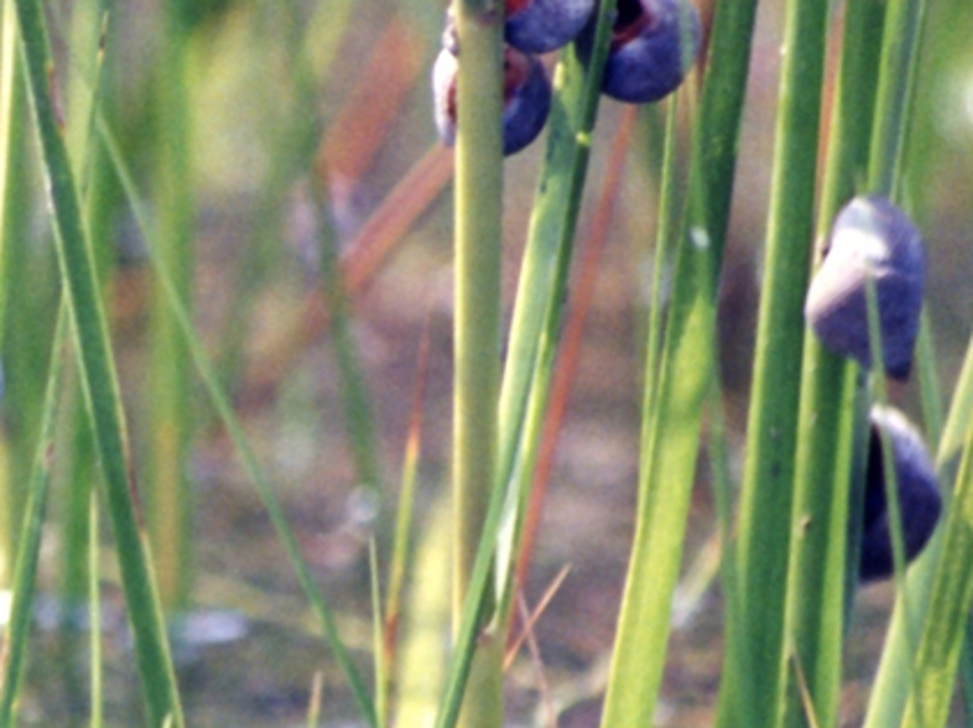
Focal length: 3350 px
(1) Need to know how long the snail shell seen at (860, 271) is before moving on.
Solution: 0.8 in end to end.
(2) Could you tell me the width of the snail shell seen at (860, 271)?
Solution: My estimate is 0.5 in.
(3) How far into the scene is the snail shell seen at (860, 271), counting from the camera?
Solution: Roughly 15.9 in.
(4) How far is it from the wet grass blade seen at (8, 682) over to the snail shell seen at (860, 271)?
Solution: ~4.7 in
